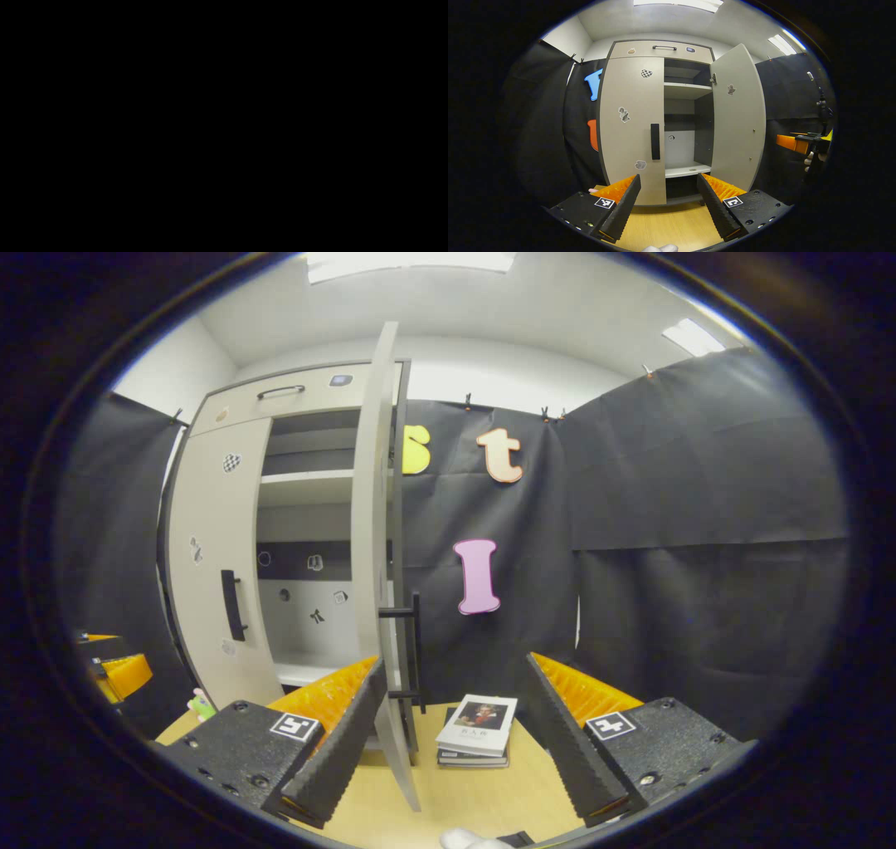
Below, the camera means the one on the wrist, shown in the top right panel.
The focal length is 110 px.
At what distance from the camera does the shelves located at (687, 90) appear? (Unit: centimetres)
Maybe 50.1 centimetres.
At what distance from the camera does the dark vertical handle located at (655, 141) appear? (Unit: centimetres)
Maybe 39.9 centimetres.
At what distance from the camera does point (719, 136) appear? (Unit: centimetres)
Maybe 44.3 centimetres.
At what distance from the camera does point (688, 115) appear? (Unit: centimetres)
Maybe 74.4 centimetres.
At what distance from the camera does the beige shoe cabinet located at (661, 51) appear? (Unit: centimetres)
Maybe 39.9 centimetres.
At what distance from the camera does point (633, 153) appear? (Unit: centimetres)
Maybe 40.0 centimetres.
